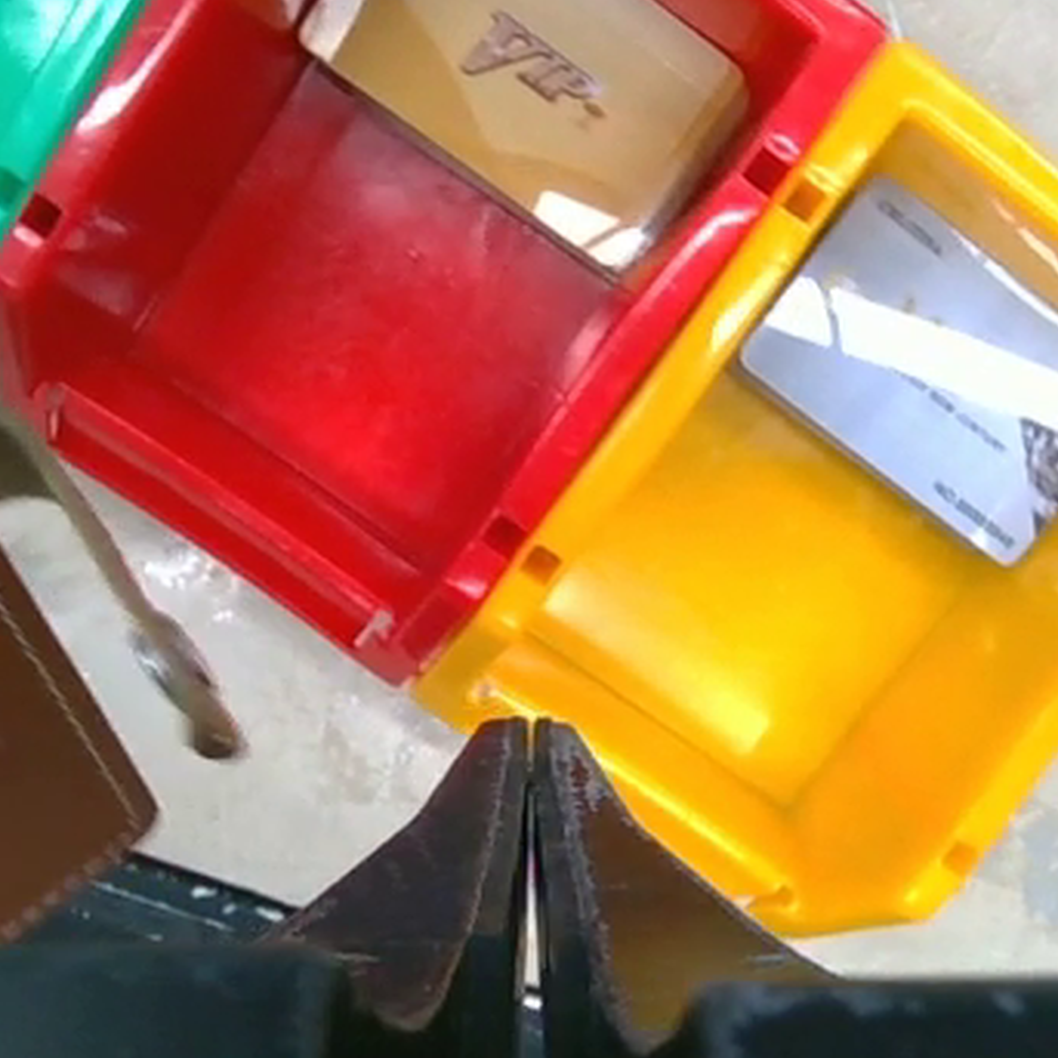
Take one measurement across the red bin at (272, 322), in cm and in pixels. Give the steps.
Actual size: about 11.8 cm
Edges: (149, 6), (654, 359)
Size in pixels = sqrt((654 - 149)^2 + (359 - 6)^2) = 616 px
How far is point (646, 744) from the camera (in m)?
0.31
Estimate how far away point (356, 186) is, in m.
0.31
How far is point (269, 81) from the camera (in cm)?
28.4
